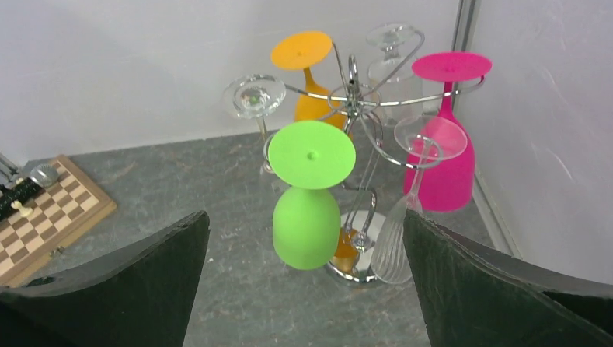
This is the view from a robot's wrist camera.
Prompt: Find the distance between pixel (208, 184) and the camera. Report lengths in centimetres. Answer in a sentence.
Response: The distance from the camera to pixel (208, 184) comes out to 75.5 cm.

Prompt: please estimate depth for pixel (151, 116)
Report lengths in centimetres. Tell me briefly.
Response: Pixel (151, 116) appears at a camera distance of 83.3 cm.

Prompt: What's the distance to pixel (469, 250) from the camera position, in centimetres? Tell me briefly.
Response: In camera coordinates, pixel (469, 250) has a depth of 9.6 cm.

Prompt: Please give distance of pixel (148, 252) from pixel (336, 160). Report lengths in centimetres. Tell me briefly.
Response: The distance from pixel (148, 252) to pixel (336, 160) is 20.7 cm.

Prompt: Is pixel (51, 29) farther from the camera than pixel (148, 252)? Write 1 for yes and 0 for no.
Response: 1

